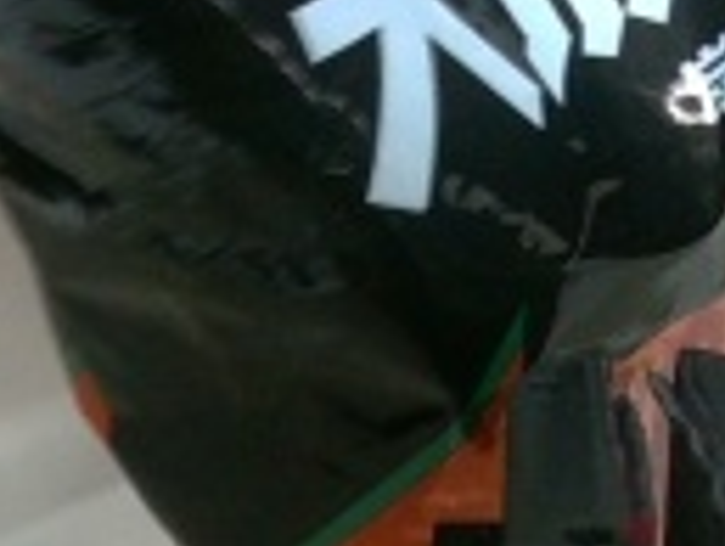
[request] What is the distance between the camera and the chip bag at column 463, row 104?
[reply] 10.4 cm
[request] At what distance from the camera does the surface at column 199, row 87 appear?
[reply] 10.1 cm
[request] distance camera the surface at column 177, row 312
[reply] 11.0 cm
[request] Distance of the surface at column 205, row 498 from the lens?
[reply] 10.3 cm
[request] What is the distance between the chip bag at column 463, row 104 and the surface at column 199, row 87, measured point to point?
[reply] 2.1 cm
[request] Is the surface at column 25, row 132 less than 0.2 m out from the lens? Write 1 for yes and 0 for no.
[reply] 1
